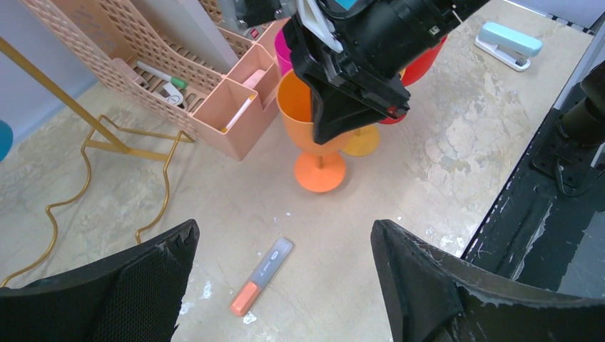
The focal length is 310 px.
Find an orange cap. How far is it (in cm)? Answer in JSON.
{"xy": [245, 298], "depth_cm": 40.2}
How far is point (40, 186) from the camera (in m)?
0.51
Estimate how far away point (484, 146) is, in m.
0.49
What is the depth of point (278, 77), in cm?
53.4
